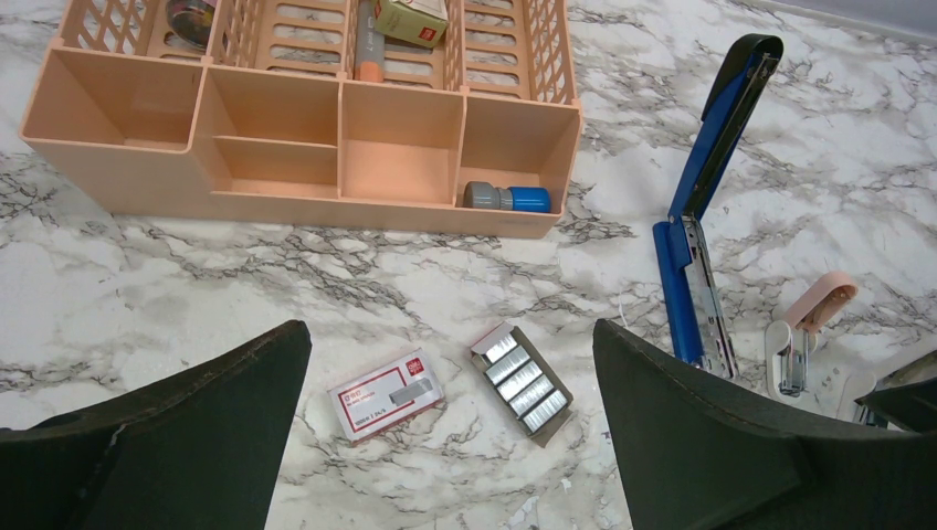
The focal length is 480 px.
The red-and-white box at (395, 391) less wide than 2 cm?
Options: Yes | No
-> No
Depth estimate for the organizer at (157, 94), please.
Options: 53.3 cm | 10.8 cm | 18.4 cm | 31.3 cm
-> 31.3 cm
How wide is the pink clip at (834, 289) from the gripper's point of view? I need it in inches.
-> 1.1 in
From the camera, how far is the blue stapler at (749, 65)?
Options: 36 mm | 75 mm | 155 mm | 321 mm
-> 321 mm
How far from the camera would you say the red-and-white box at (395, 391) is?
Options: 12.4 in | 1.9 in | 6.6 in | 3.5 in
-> 12.4 in
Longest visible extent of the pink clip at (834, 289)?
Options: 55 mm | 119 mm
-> 55 mm
